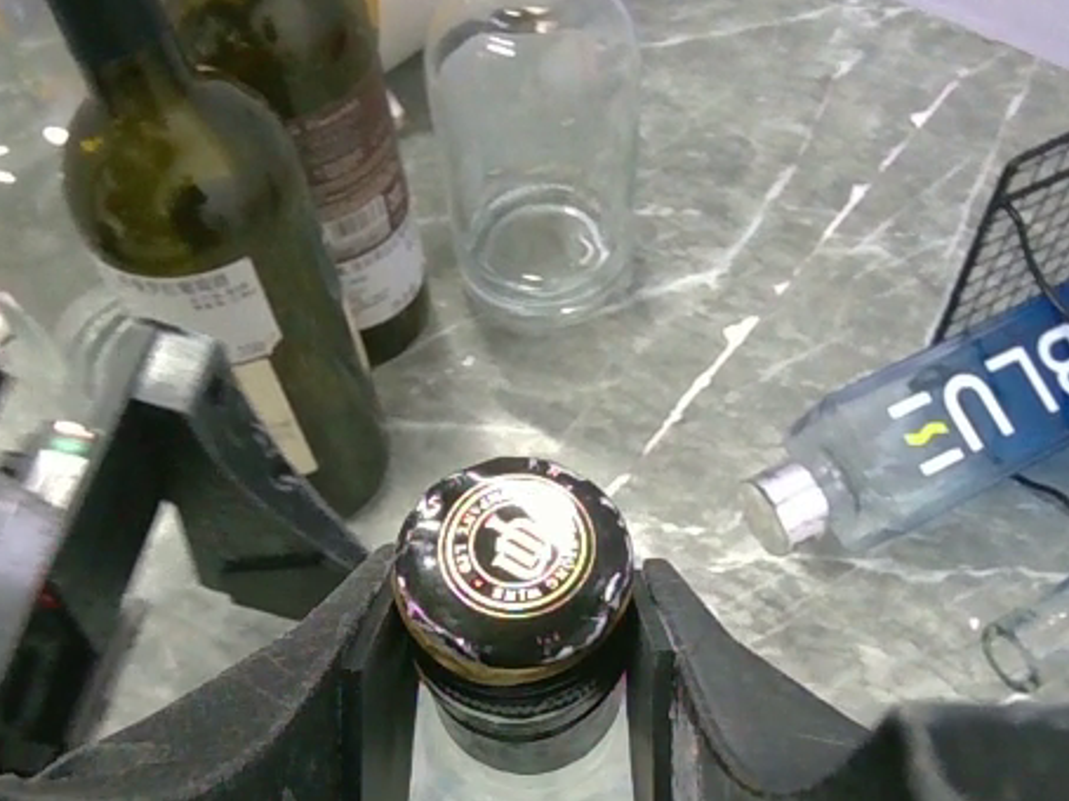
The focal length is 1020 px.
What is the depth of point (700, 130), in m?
0.59
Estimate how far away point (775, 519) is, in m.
0.40
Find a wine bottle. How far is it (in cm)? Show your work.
Pixel: (187, 187)
Opposite edges: (82, 231), (298, 159)
Size in pixels = √((298 - 82)² + (231 - 159)²) = 228 px
True size ≈ 6.9 cm
Depth = focal length · true size / size in pixels = 1020 · 6.9 / 228 = 30.9 cm
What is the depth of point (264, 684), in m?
0.09
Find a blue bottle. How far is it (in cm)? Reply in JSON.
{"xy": [935, 427], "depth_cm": 39.3}
